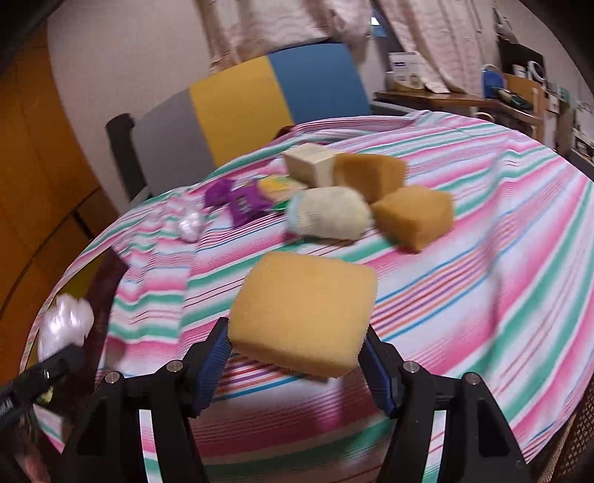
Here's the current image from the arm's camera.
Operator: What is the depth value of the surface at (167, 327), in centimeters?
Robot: Roughly 19.9 cm from the viewpoint.
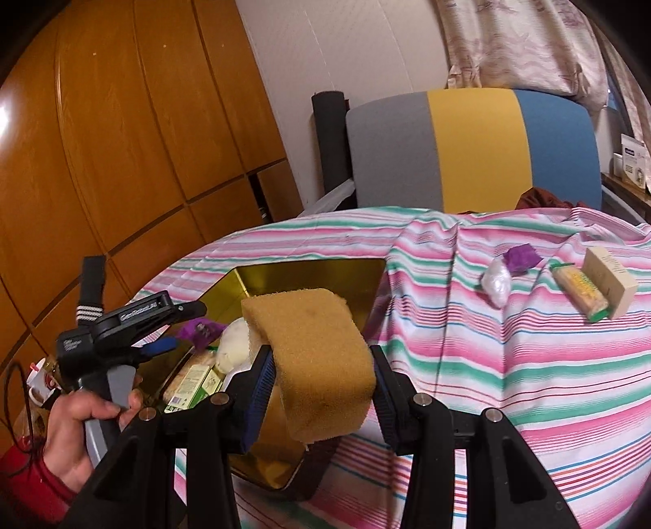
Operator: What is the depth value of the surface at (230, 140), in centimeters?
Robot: Roughly 99.1 cm from the viewpoint.
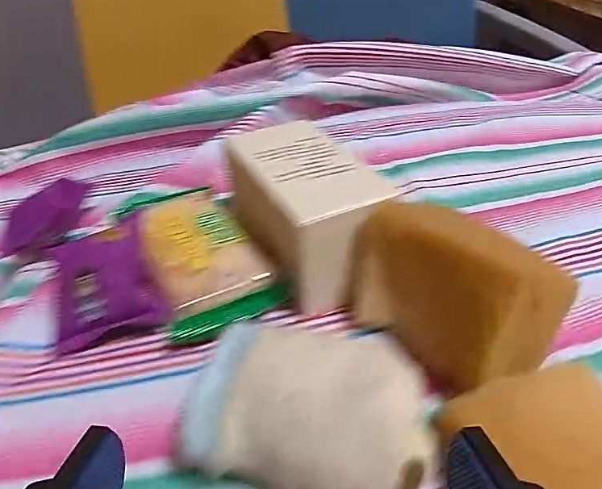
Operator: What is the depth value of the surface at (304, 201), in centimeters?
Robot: Roughly 20.3 cm from the viewpoint.
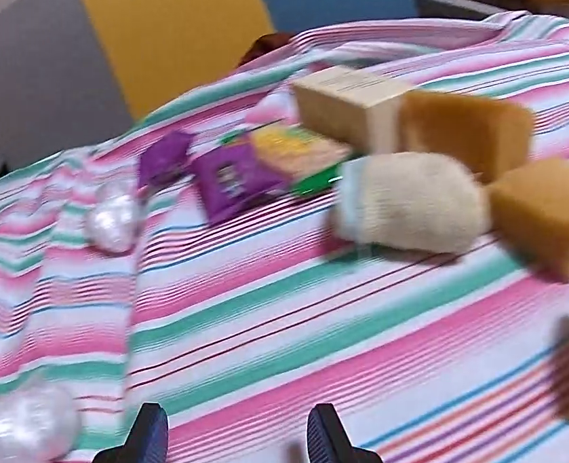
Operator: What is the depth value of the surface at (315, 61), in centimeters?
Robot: Roughly 41.7 cm from the viewpoint.
